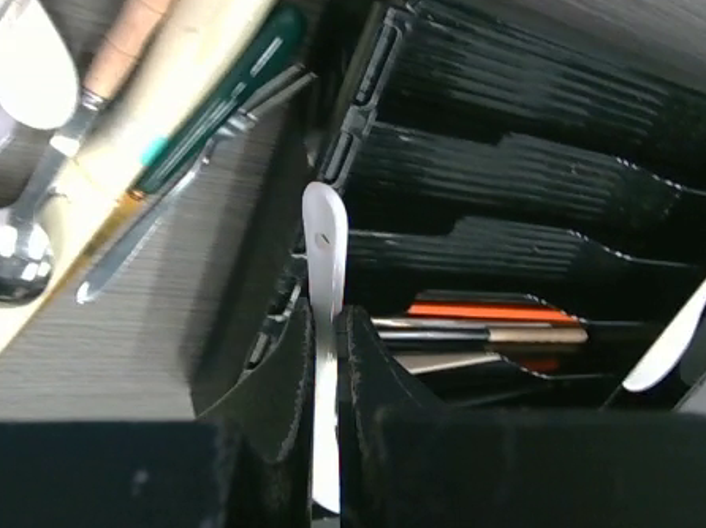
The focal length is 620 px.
Operator: How far from the camera would you say point column 385, row 24 is in centimeters? Number only.
Robot: 16.4
Operator: Which is closer to where the photo was taken from, point column 168, row 282 or point column 559, row 199?
Robot: point column 168, row 282
Operator: Point column 434, row 198 and point column 622, row 174: which is further from the camera?
Robot: point column 622, row 174
Operator: Work out whether point column 543, row 173 or point column 507, row 302 is the more distant one.
Robot: point column 507, row 302
Operator: How far do you reckon point column 385, row 24 is from point column 559, row 199 in centimeters? Number only.
Robot: 17.8
Operator: need distance point column 434, row 198 to point column 507, row 302
Answer in centimeters. Number only.
Robot: 9.7
